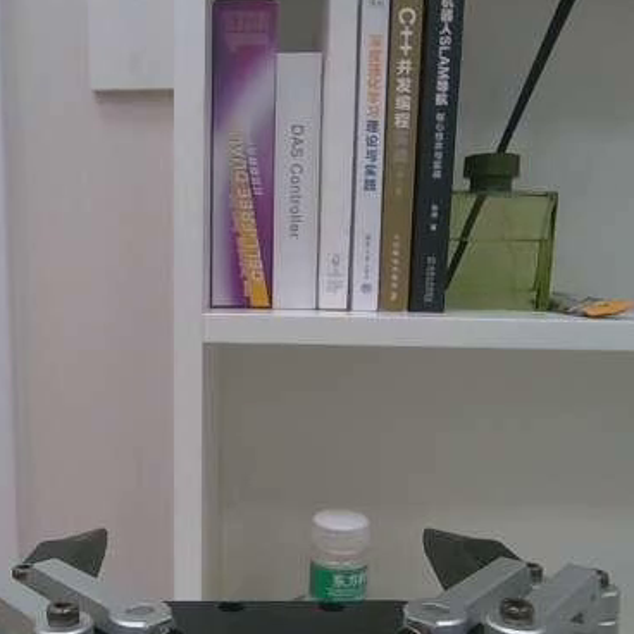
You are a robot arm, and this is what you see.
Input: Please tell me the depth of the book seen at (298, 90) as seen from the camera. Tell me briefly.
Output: Around 44.4 centimetres.
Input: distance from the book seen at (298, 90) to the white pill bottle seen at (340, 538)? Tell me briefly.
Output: approx 29.8 centimetres
